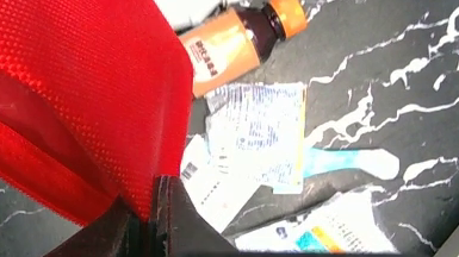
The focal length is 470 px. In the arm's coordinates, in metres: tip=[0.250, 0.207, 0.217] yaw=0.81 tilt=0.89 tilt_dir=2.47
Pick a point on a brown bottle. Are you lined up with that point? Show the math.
Brown bottle: pixel (236, 42)
Where the gripper would land, going straight down: (186, 155)
Error right in the image ~ 0.034 m
Error up in the image ~ 0.073 m
Image right, in the arm's axes = (cos(yaw), sin(yaw)) = (cos(0.81), sin(0.81)) = (0.689, 0.724)
Image up, in the arm's axes = (-sin(yaw), cos(yaw)) = (-0.724, 0.689)
Move = error right * image right + error up * image up = 0.034 * (0.689, 0.724) + 0.073 * (-0.724, 0.689) = (-0.029, 0.075) m
Target = tip + move = (0.250, 0.207) + (-0.029, 0.075) = (0.221, 0.282) m
Distance to move = sqrt((-0.029)**2 + 0.075**2) = 0.080 m
Lined up (within 0.02 m)? 0.080 >= 0.02, so no
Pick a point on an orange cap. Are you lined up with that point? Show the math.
Orange cap: pixel (286, 4)
Where the gripper would land, going straight down: (186, 155)
Error right in the image ~ 0.066 m
Error up in the image ~ 0.100 m
Image right, in the arm's axes = (cos(yaw), sin(yaw)) = (cos(0.81), sin(0.81)) = (0.689, 0.724)
Image up, in the arm's axes = (-sin(yaw), cos(yaw)) = (-0.724, 0.689)
Move = error right * image right + error up * image up = 0.066 * (0.689, 0.724) + 0.100 * (-0.724, 0.689) = (-0.027, 0.117) m
Target = tip + move = (0.250, 0.207) + (-0.027, 0.117) = (0.223, 0.324) m
Distance to move = sqrt((-0.027)**2 + 0.117**2) = 0.120 m
Lined up (within 0.02 m)? 0.120 >= 0.02, so no
